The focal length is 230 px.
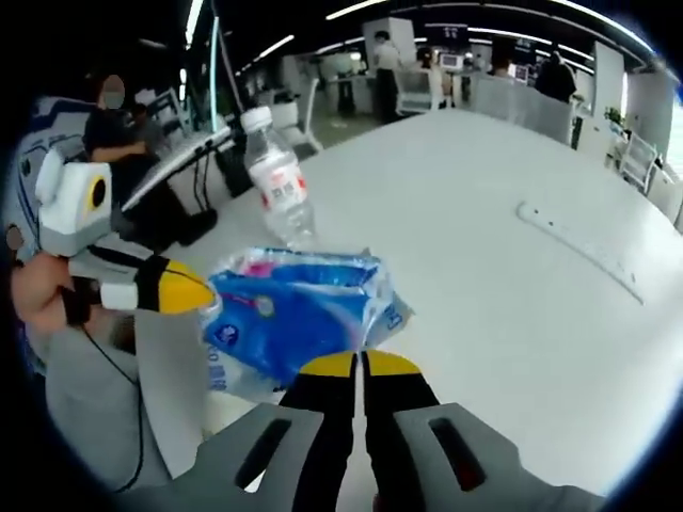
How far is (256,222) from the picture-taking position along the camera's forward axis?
0.354 meters

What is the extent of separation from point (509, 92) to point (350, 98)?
11.913 feet

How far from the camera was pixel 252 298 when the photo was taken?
0.530ft

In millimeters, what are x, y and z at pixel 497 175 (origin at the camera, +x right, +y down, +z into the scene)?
(274, -140, 347)

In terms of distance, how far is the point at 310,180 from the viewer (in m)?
0.422

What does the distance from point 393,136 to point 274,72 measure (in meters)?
4.216

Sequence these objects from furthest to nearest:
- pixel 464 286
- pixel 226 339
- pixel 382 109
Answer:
pixel 382 109, pixel 464 286, pixel 226 339

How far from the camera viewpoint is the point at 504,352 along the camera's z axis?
15.3cm

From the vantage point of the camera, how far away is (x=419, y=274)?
0.762 ft

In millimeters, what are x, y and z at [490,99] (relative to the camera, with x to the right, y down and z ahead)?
(559, -608, 639)

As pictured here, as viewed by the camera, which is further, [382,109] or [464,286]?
[382,109]

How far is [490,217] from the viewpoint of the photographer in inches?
10.82

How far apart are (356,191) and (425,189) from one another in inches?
4.39

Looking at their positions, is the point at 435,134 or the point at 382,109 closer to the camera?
the point at 435,134

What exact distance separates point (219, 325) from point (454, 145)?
55.9cm

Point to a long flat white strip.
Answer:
[581, 251]

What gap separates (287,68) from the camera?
123.50 inches

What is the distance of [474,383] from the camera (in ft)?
0.470
